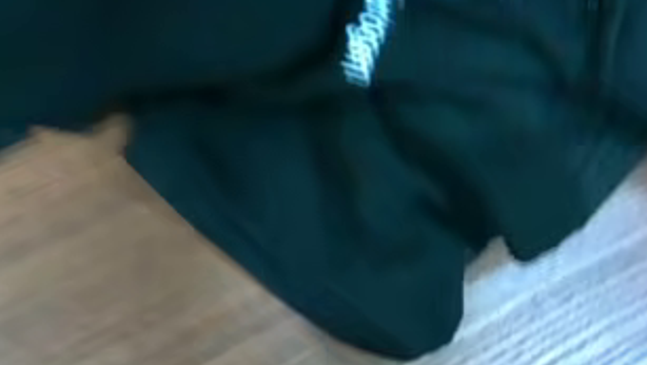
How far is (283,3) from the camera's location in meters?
0.247

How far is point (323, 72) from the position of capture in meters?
0.264

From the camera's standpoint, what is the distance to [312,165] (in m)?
0.269

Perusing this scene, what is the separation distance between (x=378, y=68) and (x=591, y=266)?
12.3 centimetres

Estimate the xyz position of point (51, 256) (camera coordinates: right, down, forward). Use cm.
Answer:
(-9.8, 2.6, 23.4)

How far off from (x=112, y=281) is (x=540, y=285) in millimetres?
172

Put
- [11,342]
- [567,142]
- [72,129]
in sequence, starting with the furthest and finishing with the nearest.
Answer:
[567,142] → [72,129] → [11,342]

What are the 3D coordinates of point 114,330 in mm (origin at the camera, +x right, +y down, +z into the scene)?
(-75, 53, 234)

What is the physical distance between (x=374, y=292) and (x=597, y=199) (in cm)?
9.8

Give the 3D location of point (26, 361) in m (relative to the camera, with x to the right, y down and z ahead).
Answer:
(-0.104, 0.062, 0.221)

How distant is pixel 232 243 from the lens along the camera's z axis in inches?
10.04

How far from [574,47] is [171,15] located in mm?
171

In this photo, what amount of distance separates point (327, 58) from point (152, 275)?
103 millimetres

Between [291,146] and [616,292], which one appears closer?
[291,146]

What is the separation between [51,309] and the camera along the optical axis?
0.229 metres

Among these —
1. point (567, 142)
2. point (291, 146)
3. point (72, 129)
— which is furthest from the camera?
point (567, 142)

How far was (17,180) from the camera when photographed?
23.6 centimetres

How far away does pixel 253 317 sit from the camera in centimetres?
25.2

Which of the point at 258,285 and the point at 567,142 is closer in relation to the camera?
the point at 258,285

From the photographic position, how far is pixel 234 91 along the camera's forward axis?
25.7 centimetres

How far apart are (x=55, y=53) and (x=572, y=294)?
22.2 cm

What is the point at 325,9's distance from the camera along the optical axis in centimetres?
25.8

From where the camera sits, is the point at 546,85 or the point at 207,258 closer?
the point at 207,258
